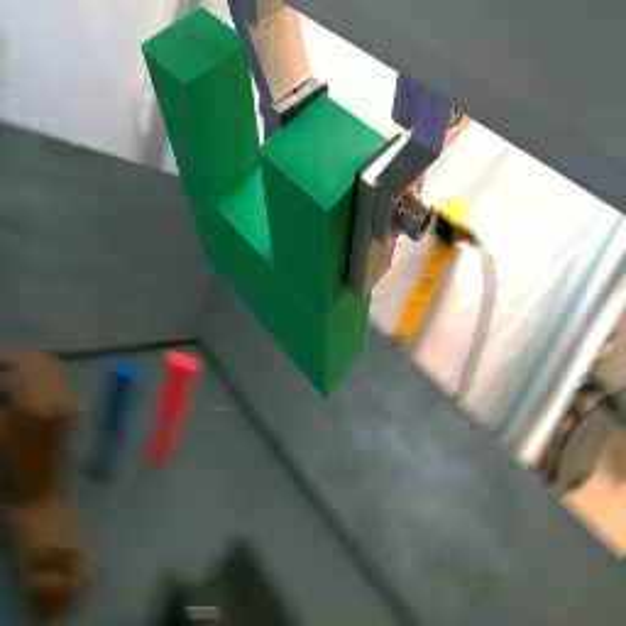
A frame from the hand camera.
At what distance from the camera does the spot at pixel (59, 453) appear? Roughly is fine. Tell me briefly. 296 mm.
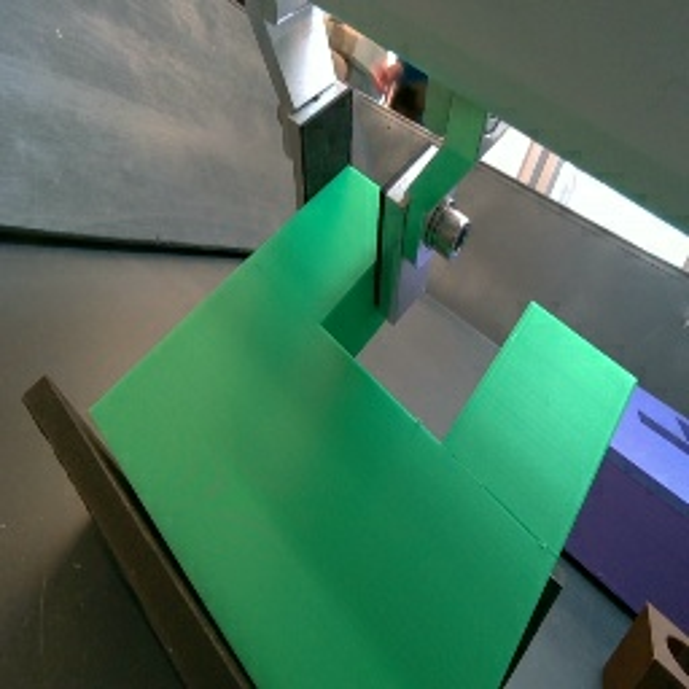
At what distance from the camera does the spot at pixel (652, 609) appear? Roughly is fine. Tell me briefly. 162 mm.
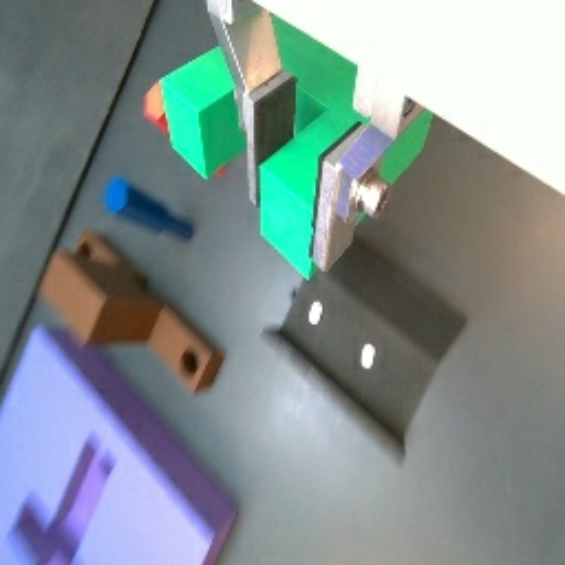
At what distance from the camera does the spot at pixel (206, 398) appear? Roughly is fine. Tell me briefly. 331 mm.
